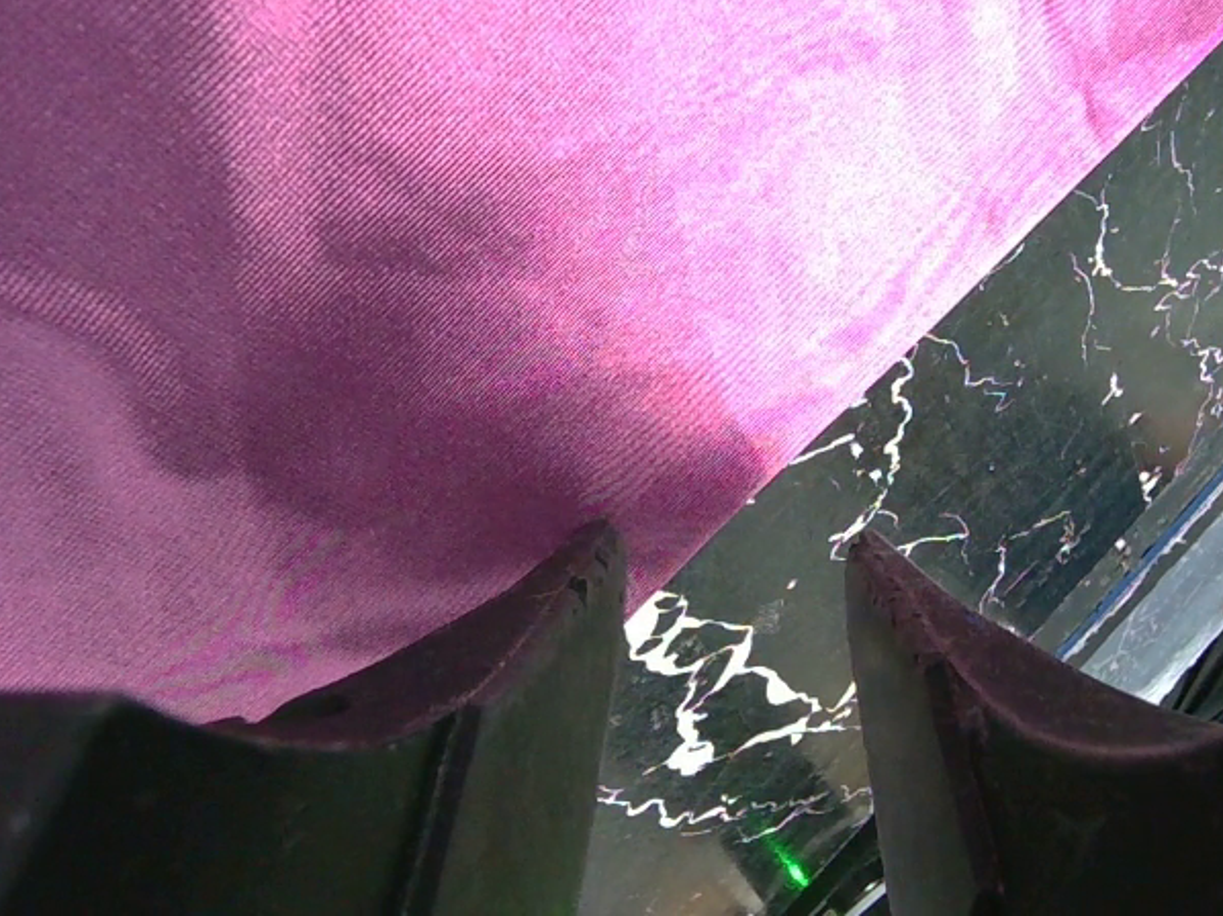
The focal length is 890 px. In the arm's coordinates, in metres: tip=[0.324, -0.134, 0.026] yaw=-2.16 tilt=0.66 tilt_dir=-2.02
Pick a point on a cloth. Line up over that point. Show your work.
Cloth: pixel (424, 236)
Going straight down, the gripper lands at: (704, 513)
Error right in the picture ≈ -0.031 m
Error up in the picture ≈ 0.064 m
Picture right, in the arm's axes = (cos(yaw), sin(yaw)) = (cos(-2.16), sin(-2.16)) = (-0.556, -0.831)
Picture up, in the arm's axes = (-sin(yaw), cos(yaw)) = (0.831, -0.556)
Move = error right × picture right + error up × picture up = -0.031 × (-0.556, -0.831) + 0.064 × (0.831, -0.556) = (0.070, -0.010) m
New position = tip + move = (0.324, -0.134) + (0.070, -0.010) = (0.394, -0.144) m
Distance to move = √(0.070² + (-0.010)²) = 0.071 m
Lined up already (within 0.02 m)? 0.071 ≥ 0.02, so no
